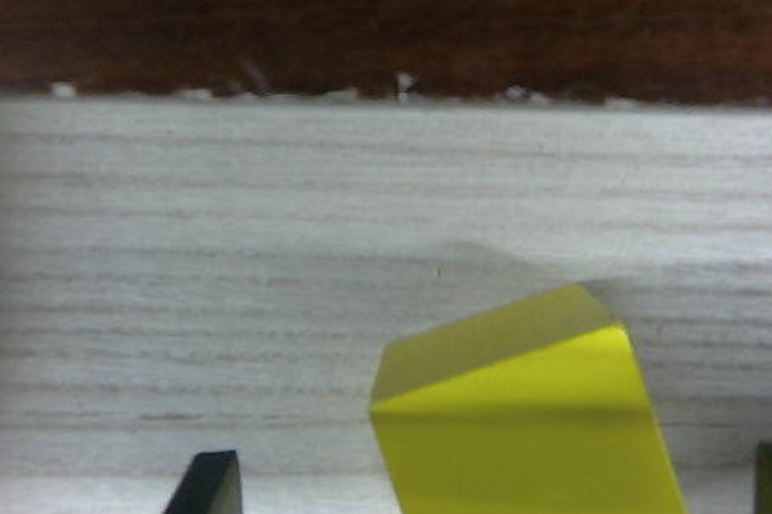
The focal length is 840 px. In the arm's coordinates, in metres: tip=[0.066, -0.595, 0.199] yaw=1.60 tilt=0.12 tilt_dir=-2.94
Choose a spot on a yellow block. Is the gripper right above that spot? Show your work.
Yellow block: pixel (540, 460)
Where the gripper would land: (491, 464)
Gap right in the picture ≈ 0.007 m
Gap up in the picture ≈ 0.007 m
Picture right, in the arm's axes = (cos(yaw), sin(yaw)) = (cos(1.60), sin(1.60)) = (-0.029, 1.000)
Picture up, in the arm's axes = (-sin(yaw), cos(yaw)) = (-1.000, -0.029)
Move = gap right * picture right + gap up * picture up = 0.007 * (-0.029, 1.000) + 0.007 * (-1.000, -0.029) = (-0.007, 0.007) m
Target = tip + move = (0.066, -0.595) + (-0.007, 0.007) = (0.059, -0.588) m
Distance to move = sqrt((-0.007)^2 + 0.007^2) = 0.010 m
Lined up (within 0.02 m)? 0.010 < 0.02, so yes
